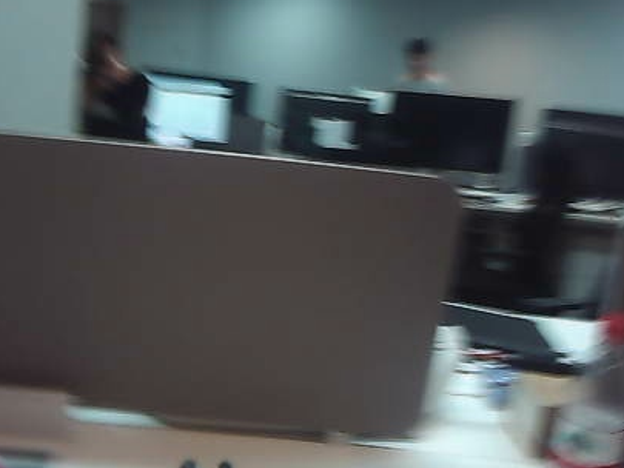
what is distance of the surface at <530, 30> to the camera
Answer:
177.9 in.
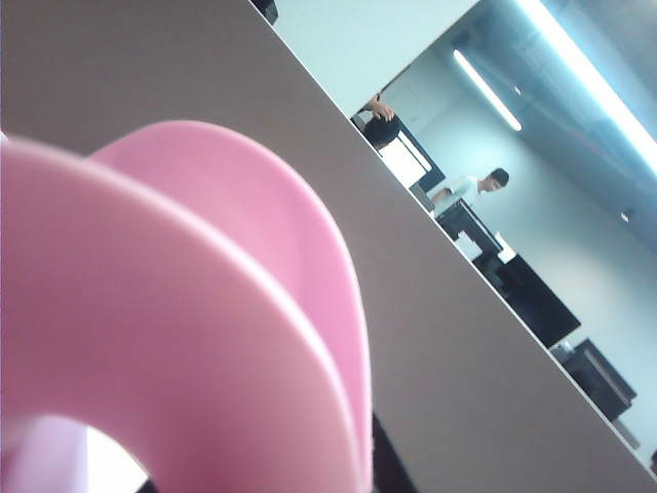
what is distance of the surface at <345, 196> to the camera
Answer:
19.2 in.
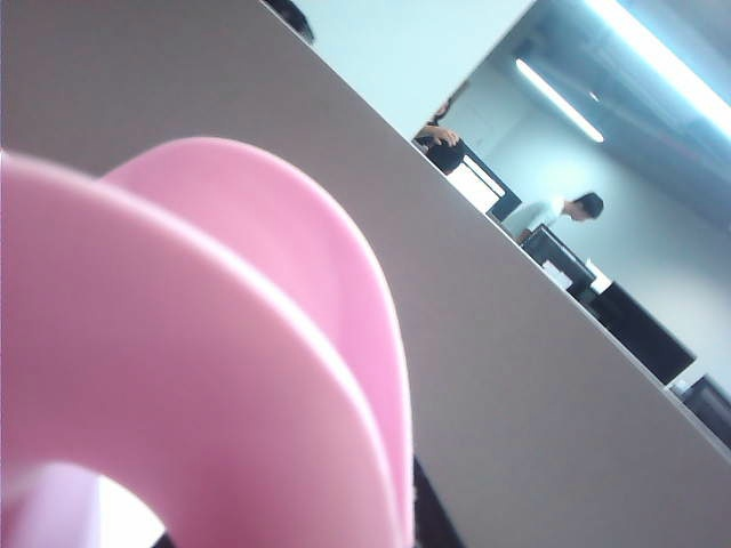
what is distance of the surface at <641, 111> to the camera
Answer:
171.8 in.
